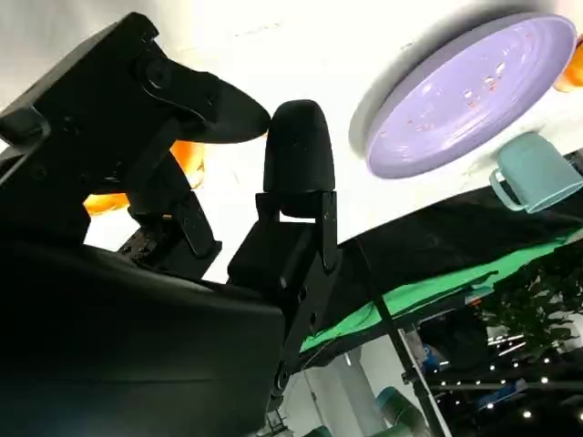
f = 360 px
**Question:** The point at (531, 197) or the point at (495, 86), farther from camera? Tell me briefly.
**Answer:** The point at (531, 197), by depth.

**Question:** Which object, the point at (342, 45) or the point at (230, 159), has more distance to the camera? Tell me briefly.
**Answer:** I'd go with the point at (230, 159).

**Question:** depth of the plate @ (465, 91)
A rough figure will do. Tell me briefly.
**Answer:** The camera is 34 centimeters from the plate @ (465, 91).

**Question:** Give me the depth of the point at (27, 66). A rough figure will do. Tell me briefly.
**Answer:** Somewhere near 19 centimeters.

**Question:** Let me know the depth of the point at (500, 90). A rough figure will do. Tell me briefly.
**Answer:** Its depth is about 36 centimeters.

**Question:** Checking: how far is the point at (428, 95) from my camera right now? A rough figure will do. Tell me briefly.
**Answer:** The camera is 33 centimeters from the point at (428, 95).

